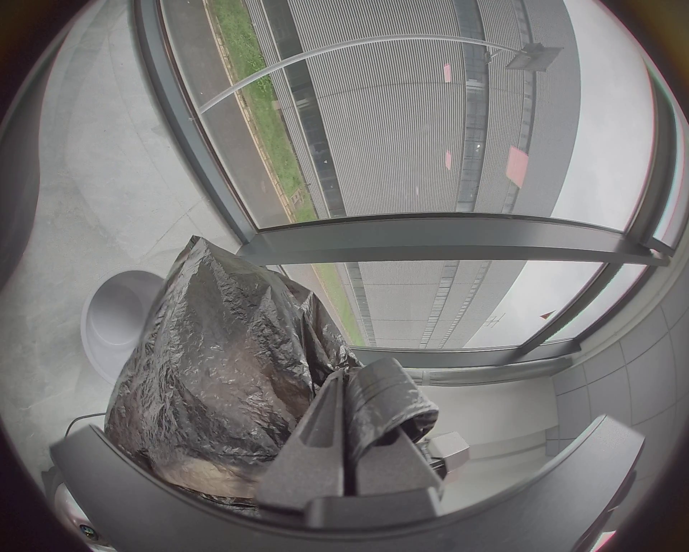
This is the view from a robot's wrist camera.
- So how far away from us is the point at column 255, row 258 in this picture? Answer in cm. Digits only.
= 65.3
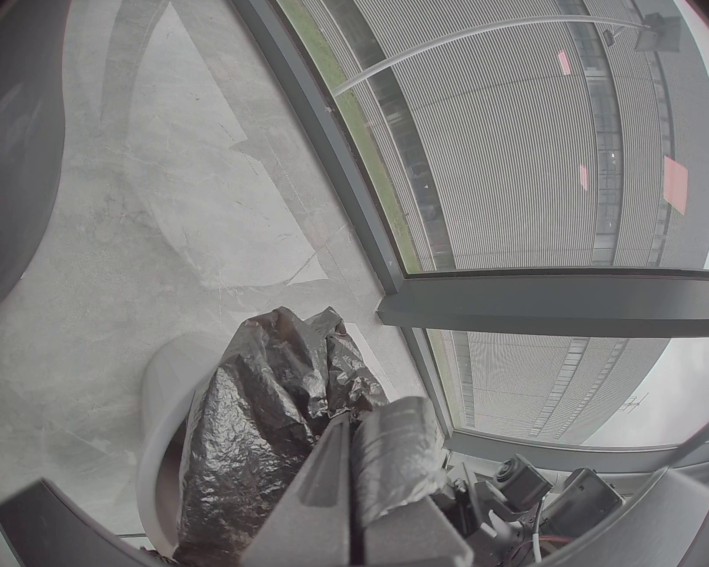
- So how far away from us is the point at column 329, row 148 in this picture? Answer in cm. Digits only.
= 43.8
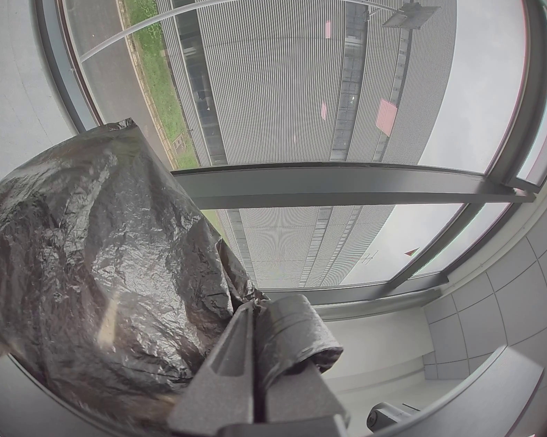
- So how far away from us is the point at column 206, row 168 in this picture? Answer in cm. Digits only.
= 59.7
